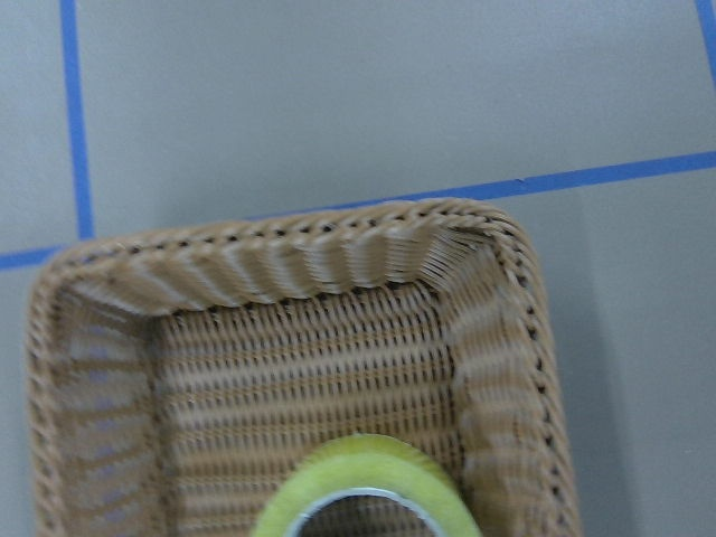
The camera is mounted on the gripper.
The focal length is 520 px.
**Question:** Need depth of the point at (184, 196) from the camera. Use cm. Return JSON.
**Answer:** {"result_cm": 32.3}

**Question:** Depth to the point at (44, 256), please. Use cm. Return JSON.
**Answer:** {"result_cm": 32.2}

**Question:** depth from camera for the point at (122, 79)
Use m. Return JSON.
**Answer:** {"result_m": 0.333}

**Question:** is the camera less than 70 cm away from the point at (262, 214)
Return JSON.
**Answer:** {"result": true}

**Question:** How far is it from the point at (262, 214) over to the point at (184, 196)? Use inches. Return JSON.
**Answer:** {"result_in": 2.0}

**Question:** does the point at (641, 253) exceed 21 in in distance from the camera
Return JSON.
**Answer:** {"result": false}

